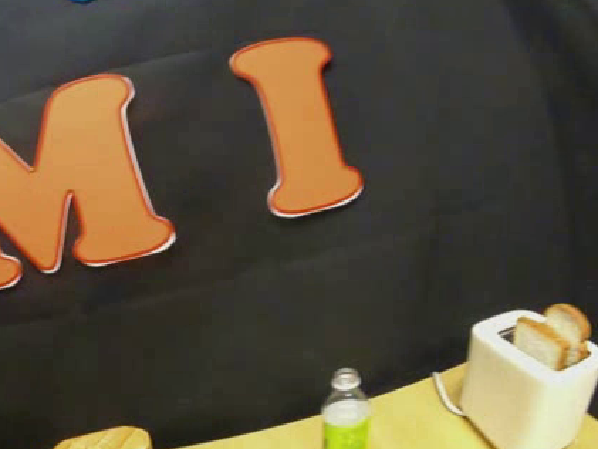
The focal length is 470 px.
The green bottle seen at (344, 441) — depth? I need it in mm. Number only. 525
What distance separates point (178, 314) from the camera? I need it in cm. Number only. 70.2
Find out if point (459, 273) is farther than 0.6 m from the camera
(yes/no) Yes.
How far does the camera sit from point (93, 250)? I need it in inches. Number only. 25.4
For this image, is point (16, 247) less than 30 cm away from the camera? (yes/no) No.
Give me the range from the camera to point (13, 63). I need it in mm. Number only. 569
